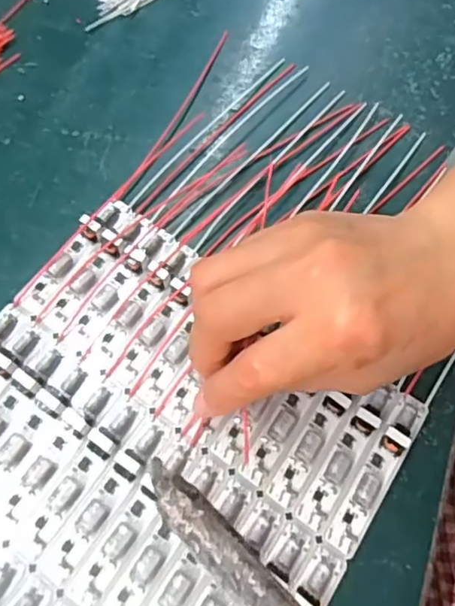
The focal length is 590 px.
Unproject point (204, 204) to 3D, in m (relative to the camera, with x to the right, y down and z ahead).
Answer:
(-0.013, -0.055, 0.320)

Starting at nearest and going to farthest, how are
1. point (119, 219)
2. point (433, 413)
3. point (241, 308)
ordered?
1. point (241, 308)
2. point (433, 413)
3. point (119, 219)

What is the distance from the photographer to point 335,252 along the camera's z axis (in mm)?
214

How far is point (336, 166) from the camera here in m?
0.328

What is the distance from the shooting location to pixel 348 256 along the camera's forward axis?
0.215 metres

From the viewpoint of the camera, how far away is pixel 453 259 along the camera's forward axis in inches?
8.98

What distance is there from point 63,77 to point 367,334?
255 mm

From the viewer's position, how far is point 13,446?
0.878 ft

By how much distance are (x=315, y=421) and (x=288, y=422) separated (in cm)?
1.6

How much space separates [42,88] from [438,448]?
0.292 m

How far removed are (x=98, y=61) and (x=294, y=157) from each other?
0.456 feet

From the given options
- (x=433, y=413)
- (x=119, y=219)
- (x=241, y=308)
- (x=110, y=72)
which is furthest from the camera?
(x=110, y=72)

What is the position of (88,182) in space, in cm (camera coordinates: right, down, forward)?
(-7.7, -6.8, 32.1)

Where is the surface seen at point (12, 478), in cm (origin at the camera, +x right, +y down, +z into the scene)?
(-9.2, 7.3, 27.1)

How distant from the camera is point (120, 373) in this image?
28.7cm

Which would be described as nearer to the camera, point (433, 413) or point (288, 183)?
point (433, 413)

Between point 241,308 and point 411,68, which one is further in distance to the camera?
point 411,68

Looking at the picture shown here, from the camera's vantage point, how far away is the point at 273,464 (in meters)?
0.274

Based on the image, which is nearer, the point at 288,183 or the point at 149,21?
the point at 288,183

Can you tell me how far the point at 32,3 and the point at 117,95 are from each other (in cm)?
9.9

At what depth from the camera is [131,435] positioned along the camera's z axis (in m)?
0.276

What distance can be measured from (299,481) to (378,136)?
195 mm

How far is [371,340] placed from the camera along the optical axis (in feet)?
0.677
